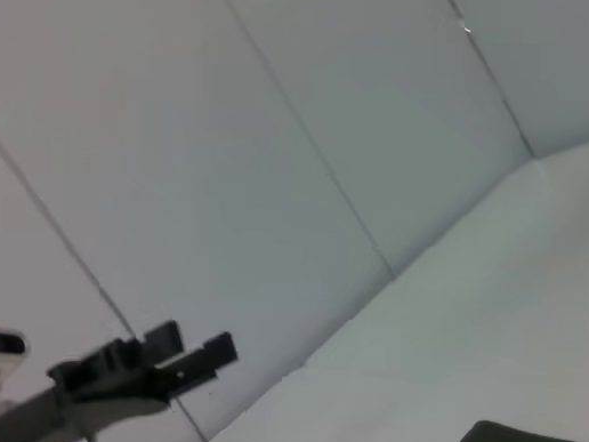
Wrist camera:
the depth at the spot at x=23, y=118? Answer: 86.9 centimetres
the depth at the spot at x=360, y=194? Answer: 108.5 centimetres
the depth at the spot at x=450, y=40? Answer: 119.0 centimetres
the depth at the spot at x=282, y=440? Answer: 78.7 centimetres
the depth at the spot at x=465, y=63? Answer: 119.8 centimetres
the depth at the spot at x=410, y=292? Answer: 97.7 centimetres
